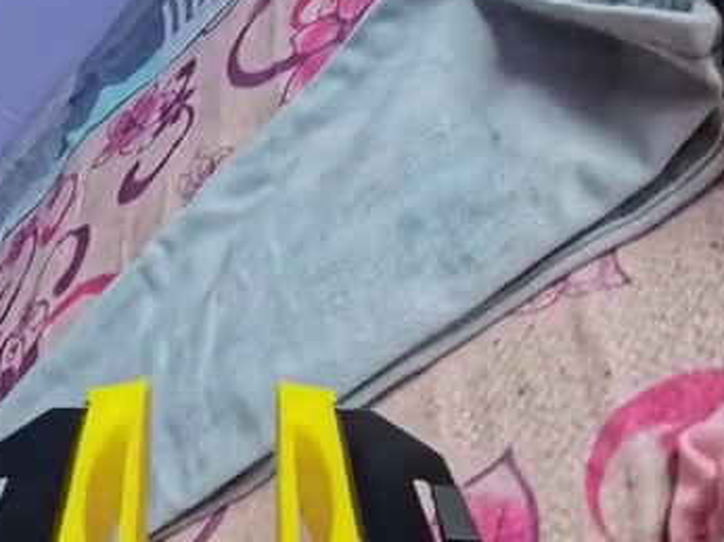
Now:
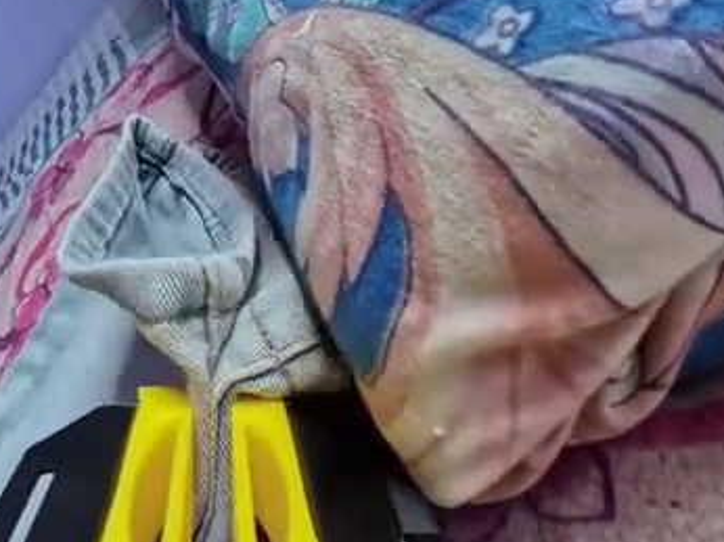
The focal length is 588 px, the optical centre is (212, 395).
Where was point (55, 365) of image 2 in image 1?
[382, 64]
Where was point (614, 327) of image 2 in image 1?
out of view
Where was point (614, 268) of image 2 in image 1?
out of view
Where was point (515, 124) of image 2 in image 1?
out of view
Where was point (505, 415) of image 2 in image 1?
out of view
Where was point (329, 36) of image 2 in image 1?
out of view
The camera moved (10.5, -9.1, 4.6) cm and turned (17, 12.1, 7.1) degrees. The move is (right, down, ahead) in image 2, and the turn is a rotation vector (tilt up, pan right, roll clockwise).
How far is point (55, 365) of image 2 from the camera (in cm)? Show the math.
Same point in image 1: (382, 64)
Lens distortion: too large to triangulate
Depth ≈ 34.9 cm
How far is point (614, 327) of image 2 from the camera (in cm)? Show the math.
Same point in image 1: out of view, so can't triangulate
Depth ≈ 8.4 cm
